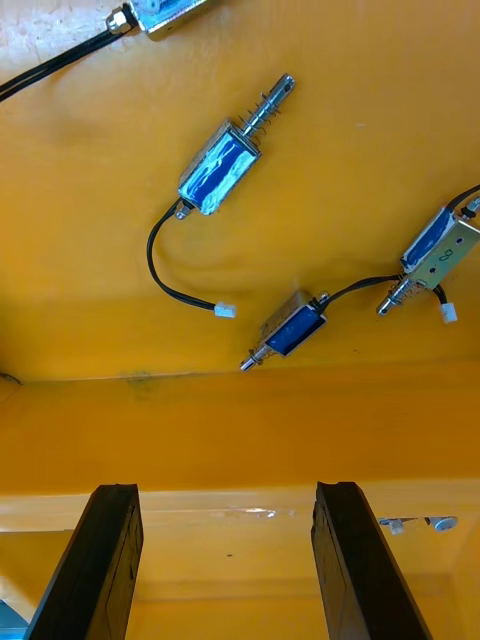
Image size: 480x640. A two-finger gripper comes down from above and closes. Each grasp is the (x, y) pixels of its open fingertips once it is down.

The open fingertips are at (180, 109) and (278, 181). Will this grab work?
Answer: Yes

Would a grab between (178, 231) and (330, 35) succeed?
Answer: No

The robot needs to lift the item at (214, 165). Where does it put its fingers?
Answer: [[195, 102], [277, 174]]

